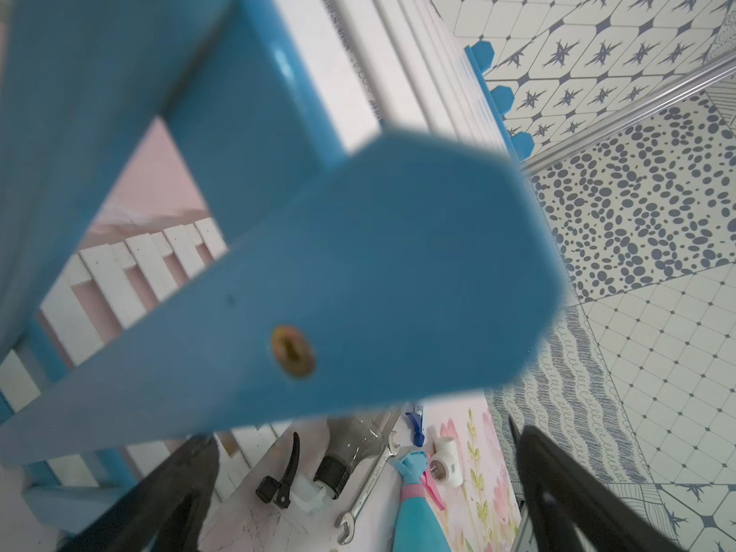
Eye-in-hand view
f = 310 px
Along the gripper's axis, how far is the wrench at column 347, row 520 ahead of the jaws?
126 mm along the approach axis.
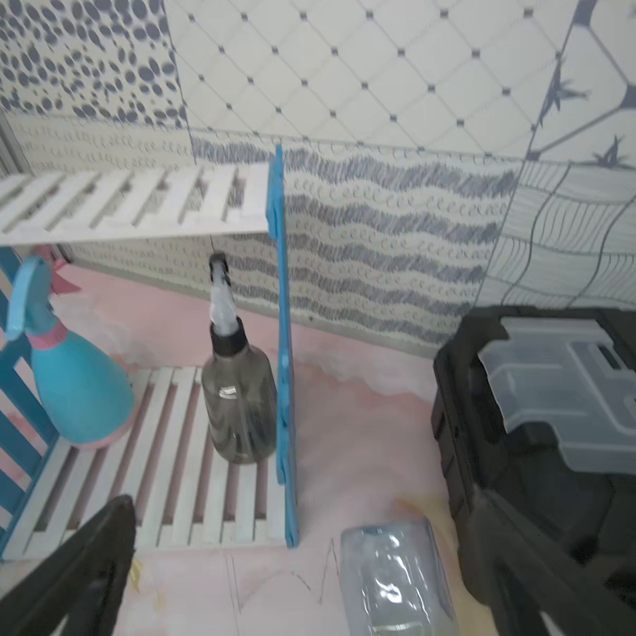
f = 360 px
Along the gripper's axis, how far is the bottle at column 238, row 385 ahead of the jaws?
207 mm along the approach axis.
